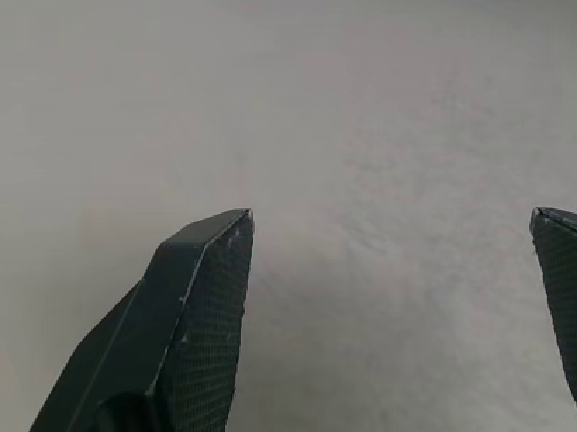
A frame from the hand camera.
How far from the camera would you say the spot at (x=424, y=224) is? It's about 20.3 cm away.
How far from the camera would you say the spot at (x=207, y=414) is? It's about 7.5 cm away.
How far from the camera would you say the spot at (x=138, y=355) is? It's about 6.5 cm away.
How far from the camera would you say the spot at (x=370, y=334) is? It's about 17.2 cm away.
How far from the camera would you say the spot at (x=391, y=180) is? It's about 21.9 cm away.
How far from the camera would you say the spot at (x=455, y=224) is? It's about 20.3 cm away.
